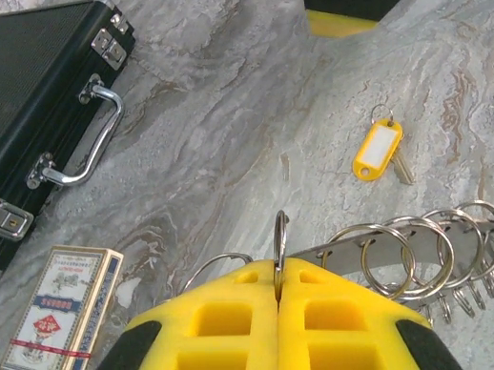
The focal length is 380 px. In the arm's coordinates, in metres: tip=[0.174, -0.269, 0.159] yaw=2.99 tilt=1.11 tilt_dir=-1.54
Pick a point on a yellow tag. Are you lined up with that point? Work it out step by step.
Yellow tag: at (383, 138)
Where the gripper would land, going straight down: (368, 352)
Error right in the image ≈ 0.031 m
Error up in the image ≈ 0.129 m
Image right, in the arm's axes = (cos(yaw), sin(yaw)) = (cos(2.99), sin(2.99)) = (-0.989, 0.151)
Image up, in the arm's axes = (-sin(yaw), cos(yaw)) = (-0.151, -0.989)
Move = error right · image right + error up · image up = 0.031 · (-0.989, 0.151) + 0.129 · (-0.151, -0.989) = (-0.050, -0.123) m
New position = tip + move = (0.174, -0.269) + (-0.050, -0.123) = (0.124, -0.392) m
Length of the move = √((-0.050)² + (-0.123)²) = 0.133 m
Lined up (within 0.02 m)? 0.133 ≥ 0.02, so no
